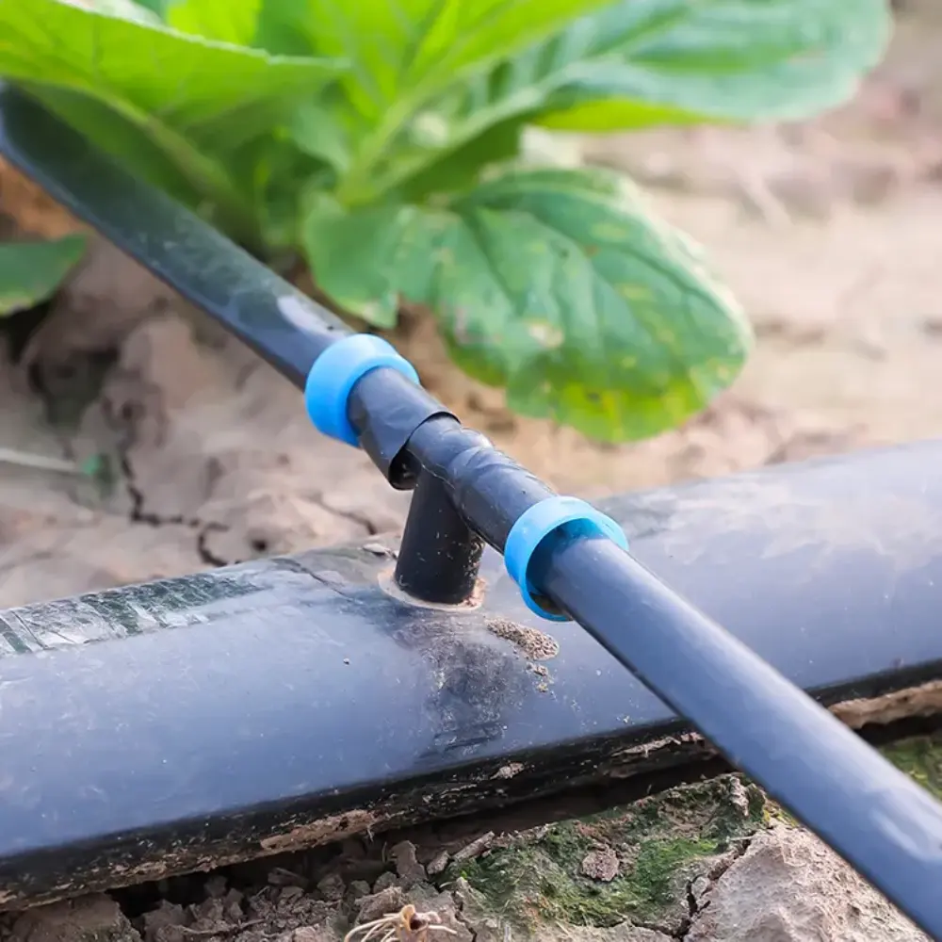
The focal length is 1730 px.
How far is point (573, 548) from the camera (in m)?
0.309
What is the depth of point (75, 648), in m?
0.335
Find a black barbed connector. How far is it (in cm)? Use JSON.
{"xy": [437, 548], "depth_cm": 34.7}
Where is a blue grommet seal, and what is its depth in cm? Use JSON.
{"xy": [546, 527], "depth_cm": 30.7}
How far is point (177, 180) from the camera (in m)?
0.496
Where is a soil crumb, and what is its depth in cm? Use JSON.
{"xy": [525, 639], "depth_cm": 34.6}
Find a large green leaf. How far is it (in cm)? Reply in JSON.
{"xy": [546, 294], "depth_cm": 46.5}
